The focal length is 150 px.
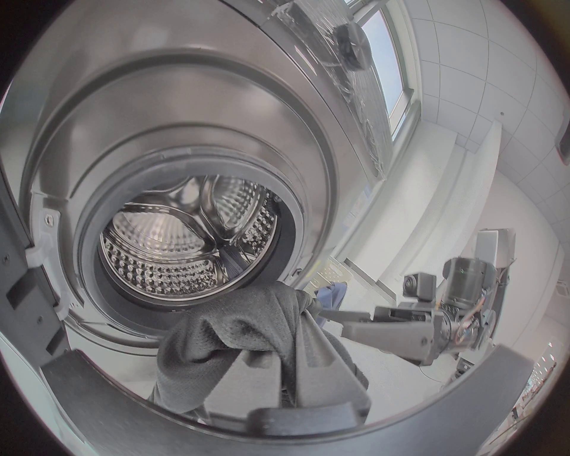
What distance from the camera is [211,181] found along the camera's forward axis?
384 mm

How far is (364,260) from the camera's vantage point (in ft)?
7.067

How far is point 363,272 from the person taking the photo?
218.7 centimetres

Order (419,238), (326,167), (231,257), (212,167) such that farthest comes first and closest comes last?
(419,238), (231,257), (326,167), (212,167)

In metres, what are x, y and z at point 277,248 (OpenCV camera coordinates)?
(-0.014, 0.042, 0.308)

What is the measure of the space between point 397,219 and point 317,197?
7.501ft

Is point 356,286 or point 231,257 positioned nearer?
point 231,257

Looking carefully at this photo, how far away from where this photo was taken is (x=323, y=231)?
30.5cm

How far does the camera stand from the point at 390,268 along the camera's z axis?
216.4cm

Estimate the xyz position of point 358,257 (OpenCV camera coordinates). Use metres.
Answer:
(1.131, 0.461, 2.193)

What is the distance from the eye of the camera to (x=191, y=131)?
0.307 ft

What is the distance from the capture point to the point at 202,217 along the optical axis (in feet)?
1.415

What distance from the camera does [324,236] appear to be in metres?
0.315

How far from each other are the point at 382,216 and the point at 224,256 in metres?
2.231

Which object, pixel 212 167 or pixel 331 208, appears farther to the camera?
pixel 331 208

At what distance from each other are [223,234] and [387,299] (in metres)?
2.620

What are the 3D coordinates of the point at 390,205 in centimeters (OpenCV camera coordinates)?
(152.9, -31.8, 194.0)

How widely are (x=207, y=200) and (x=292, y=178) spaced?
0.321 metres

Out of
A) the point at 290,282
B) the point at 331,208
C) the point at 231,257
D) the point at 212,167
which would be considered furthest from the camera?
the point at 231,257

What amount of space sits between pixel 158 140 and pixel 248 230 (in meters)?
0.485

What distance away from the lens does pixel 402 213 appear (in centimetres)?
186.8

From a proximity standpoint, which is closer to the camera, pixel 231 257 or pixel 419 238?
pixel 231 257

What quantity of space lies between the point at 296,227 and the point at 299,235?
0.022m
